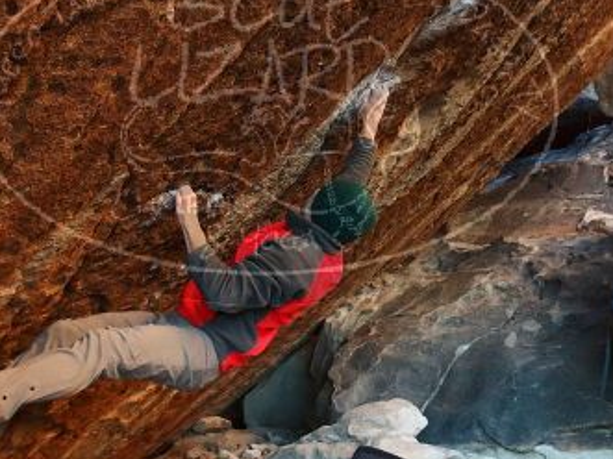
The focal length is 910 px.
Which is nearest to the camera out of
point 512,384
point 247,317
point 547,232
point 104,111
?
point 104,111

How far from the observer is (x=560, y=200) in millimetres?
6081

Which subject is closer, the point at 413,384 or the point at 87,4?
the point at 87,4

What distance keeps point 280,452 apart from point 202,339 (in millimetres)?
1639

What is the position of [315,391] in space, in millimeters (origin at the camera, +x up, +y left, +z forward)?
(-1022, -56, 5652)

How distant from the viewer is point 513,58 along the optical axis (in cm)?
411

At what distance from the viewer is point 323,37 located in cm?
271

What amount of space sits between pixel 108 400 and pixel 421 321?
2009 mm

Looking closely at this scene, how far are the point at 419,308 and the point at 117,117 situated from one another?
10.6 feet

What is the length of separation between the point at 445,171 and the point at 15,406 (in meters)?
2.96

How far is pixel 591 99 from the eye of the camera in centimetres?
799

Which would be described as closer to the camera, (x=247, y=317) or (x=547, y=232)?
(x=247, y=317)

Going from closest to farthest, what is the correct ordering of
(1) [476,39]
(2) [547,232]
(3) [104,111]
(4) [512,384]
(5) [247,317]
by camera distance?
(3) [104,111], (5) [247,317], (1) [476,39], (4) [512,384], (2) [547,232]

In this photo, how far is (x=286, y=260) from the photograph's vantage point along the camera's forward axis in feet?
8.49

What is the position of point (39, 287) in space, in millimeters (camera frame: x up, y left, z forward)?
(-166, 756, 2531)

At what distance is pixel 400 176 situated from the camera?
13.7ft

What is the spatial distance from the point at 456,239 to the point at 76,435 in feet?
10.3

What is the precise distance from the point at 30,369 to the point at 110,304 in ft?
2.04

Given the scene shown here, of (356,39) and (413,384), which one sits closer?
(356,39)

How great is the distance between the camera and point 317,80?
2.89 metres

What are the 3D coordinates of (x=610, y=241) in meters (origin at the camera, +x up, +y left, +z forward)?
(-0.07, -1.68, 5.11)

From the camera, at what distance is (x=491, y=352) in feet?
15.0

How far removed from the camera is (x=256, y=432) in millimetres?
5583
